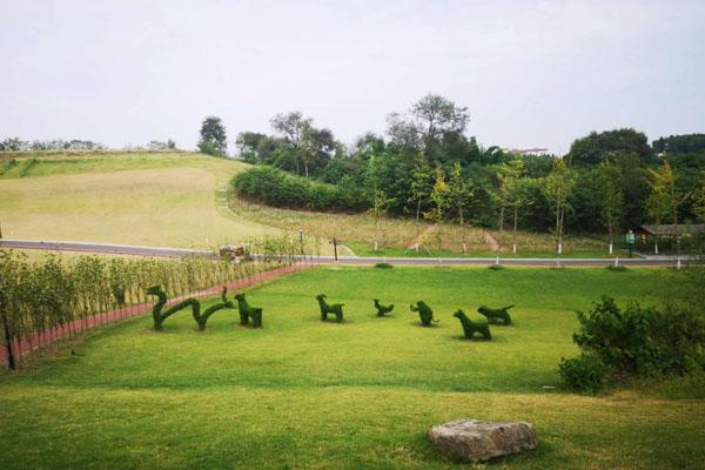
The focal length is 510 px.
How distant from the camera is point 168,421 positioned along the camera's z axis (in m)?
11.7

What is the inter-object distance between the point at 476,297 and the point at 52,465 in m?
27.6

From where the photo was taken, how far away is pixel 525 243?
5622 cm

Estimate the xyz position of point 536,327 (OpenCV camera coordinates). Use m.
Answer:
(9.25, 4.64, 25.73)

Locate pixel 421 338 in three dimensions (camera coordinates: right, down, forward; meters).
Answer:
(3.00, 4.53, 22.28)

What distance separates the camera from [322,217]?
68.9 m

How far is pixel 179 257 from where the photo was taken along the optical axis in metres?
45.3

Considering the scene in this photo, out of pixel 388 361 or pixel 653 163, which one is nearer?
pixel 388 361

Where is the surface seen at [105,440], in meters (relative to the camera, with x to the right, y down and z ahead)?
(-5.16, 4.28, 10.67)

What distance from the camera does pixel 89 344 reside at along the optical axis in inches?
847

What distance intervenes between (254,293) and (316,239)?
1957 centimetres

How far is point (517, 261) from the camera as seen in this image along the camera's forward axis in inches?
1855

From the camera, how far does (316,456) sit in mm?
9680

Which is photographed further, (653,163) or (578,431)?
(653,163)

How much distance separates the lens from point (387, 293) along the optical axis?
34.7m

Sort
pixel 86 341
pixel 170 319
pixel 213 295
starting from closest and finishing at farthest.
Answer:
pixel 86 341
pixel 170 319
pixel 213 295

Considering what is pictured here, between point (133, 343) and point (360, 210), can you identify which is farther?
point (360, 210)

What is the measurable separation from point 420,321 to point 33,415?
18.4 meters

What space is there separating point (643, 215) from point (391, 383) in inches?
2303

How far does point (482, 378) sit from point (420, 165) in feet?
192

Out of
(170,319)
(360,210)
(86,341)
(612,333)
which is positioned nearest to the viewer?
(612,333)

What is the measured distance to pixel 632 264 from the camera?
4497cm

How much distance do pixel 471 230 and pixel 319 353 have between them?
46334mm
